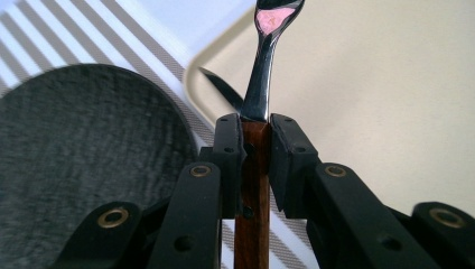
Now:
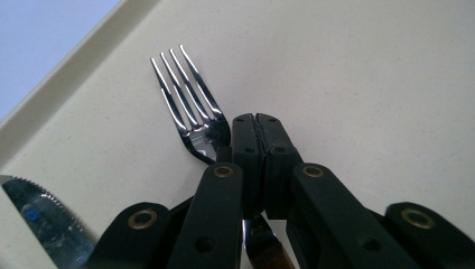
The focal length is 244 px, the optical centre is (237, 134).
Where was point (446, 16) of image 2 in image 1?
out of view
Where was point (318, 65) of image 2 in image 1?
[392, 40]
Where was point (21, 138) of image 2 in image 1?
[217, 50]
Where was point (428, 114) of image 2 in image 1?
[452, 80]
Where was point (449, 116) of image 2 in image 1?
[465, 83]
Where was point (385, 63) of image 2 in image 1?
[434, 46]
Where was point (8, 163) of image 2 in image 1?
[209, 62]
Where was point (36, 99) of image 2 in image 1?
[229, 30]
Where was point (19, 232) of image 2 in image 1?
[216, 98]
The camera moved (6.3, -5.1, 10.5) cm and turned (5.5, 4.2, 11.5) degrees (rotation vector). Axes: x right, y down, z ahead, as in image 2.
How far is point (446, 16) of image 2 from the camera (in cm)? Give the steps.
In image 1: out of view, so can't triangulate
Depth by eye ~ 14.4 cm
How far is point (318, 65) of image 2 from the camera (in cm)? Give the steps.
In image 1: (392, 40)
Lens distortion: small
With the camera's turn undone = (392, 40) rotated by (-5.5, -4.2, -11.5) degrees = (346, 44)
Shift in x = 346 - 318 = 28 px
Pixels from centre = 346 - 237 = 109 px
Depth = (focal length * move right - pixels from centre * move ahead) / shift = (244 * 6.3 - 109 * 10.5) / 28 = (1537.2 - 1144.5) / 28 = 392.7 / 28 = 14.0 cm
